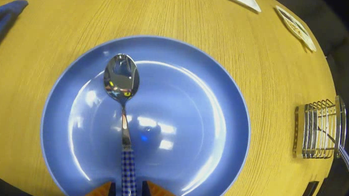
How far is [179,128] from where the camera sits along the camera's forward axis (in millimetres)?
169

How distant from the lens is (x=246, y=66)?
22.8cm

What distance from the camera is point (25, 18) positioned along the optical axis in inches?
6.70

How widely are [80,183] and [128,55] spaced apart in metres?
0.155

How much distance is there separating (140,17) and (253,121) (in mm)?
224

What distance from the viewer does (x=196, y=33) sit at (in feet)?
0.730

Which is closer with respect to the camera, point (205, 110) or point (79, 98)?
point (79, 98)

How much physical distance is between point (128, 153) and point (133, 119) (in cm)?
4.1

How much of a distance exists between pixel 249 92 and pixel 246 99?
14 millimetres

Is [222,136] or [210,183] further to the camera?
[222,136]

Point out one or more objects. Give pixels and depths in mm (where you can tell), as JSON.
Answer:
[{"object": "blue-checked handle", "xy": [345, 158]}, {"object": "metal spoon", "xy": [121, 78], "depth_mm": 151}, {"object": "round blue plate", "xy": [205, 98], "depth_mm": 183}, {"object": "small flat dish", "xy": [296, 27]}, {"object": "wire cutlery holder", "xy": [321, 129]}]

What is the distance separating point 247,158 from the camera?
19.3cm

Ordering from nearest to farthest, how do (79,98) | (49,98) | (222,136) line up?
(49,98), (79,98), (222,136)

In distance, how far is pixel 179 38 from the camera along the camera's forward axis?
8.38 inches

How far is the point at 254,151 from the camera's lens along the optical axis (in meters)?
0.196

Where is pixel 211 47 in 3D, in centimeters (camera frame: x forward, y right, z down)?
(22.0, 5.5, -8.2)

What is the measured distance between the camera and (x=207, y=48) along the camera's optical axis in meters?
0.218

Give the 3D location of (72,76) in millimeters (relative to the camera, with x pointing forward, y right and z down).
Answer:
(133, -93, -26)
